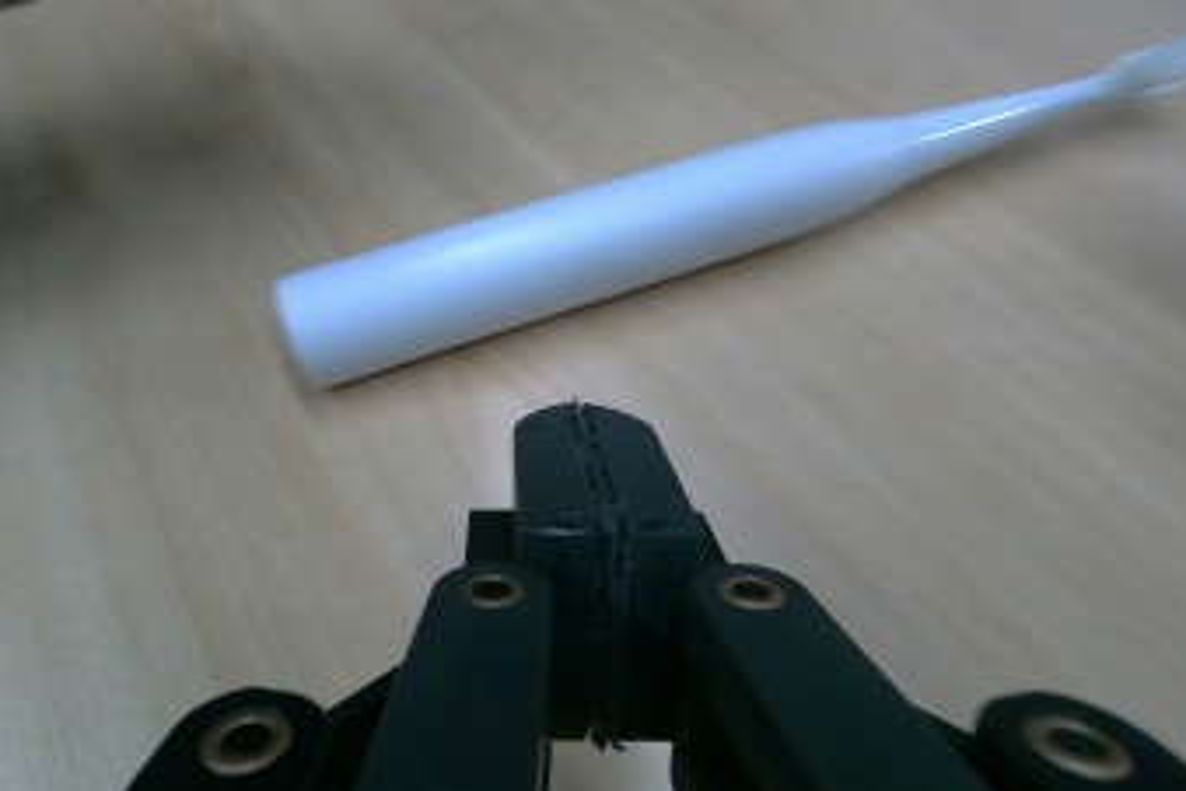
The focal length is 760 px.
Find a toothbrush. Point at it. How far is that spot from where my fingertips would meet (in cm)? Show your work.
Where the fingertips would meet: at (573, 463), depth ≈ 11.2 cm
Toothbrush: at (449, 288), depth ≈ 16.4 cm
Ahead = object depth − fingertip depth = 16.4 − 11.2 = 5.2 cm
Right of the fingertips ≈ -2.2 cm
Down from the fingertips ≈ -3.5 cm
Distance = √(ahead² + right² + down²) = √(5.2² + (-2.2)² + (-3.5)²) = 6.6 cm
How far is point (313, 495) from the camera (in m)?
0.16
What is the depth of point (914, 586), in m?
0.14
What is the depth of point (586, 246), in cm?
16.5
